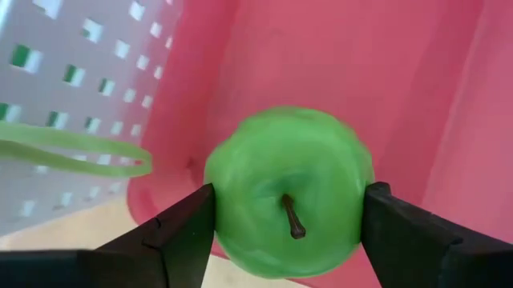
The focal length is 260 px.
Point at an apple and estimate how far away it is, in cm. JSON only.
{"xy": [289, 172], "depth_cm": 9.1}
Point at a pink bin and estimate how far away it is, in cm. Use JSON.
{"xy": [397, 64], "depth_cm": 18.2}
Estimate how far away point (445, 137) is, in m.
0.18
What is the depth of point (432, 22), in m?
0.18
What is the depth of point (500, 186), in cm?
17.6
